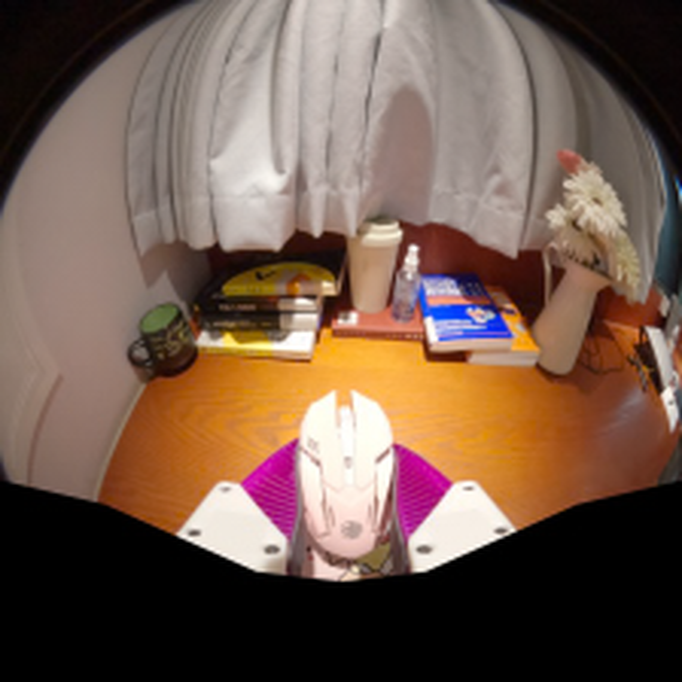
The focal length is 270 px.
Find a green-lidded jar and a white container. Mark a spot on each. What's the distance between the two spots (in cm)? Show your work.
Green-lidded jar: at (162, 336), depth ≈ 34.2 cm
White container: at (376, 266), depth ≈ 40.6 cm
Offset in the image plane ≈ 34.6 cm
Depth offset = 40.6 − 34.2 = 6.4 cm
Total distance = √(offset in the image plane² + depth offset²) = √(34.6² + 6.4²) = 35.2 cm
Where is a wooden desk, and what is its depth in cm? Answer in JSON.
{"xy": [458, 412], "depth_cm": 34.1}
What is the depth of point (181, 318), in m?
0.371
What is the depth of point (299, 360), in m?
0.423
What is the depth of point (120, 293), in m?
0.302
